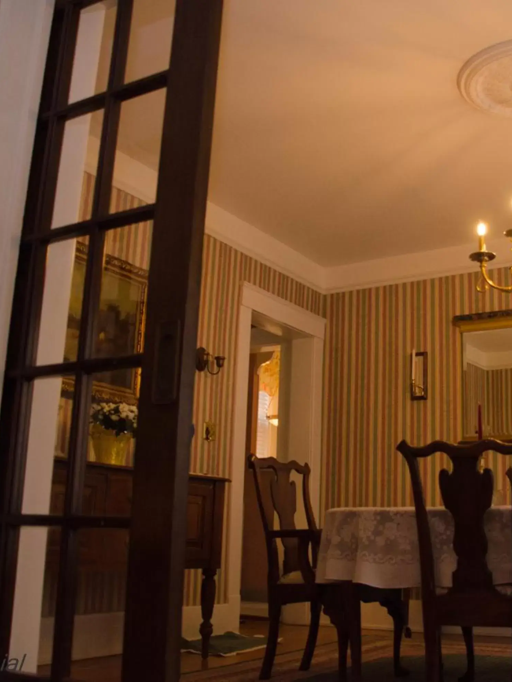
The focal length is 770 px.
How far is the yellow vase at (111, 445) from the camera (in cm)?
265.2
